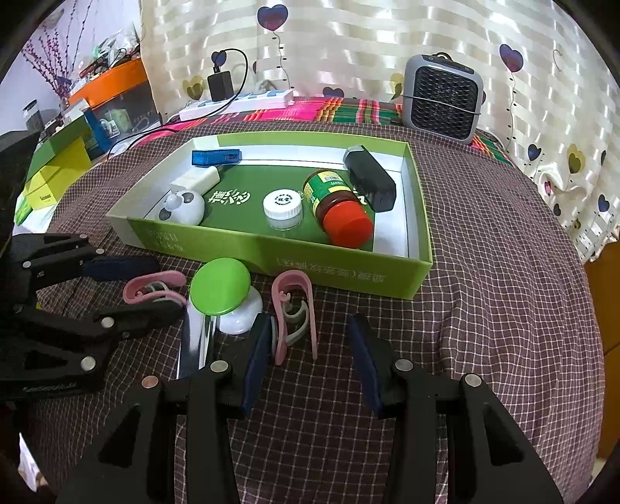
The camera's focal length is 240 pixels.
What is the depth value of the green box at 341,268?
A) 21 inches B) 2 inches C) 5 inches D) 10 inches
C)
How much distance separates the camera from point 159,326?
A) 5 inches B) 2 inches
A)
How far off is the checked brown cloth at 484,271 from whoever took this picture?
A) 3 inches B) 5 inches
B)
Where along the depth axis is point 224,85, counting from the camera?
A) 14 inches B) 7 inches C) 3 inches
A)
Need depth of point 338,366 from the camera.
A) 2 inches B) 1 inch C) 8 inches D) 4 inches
D)
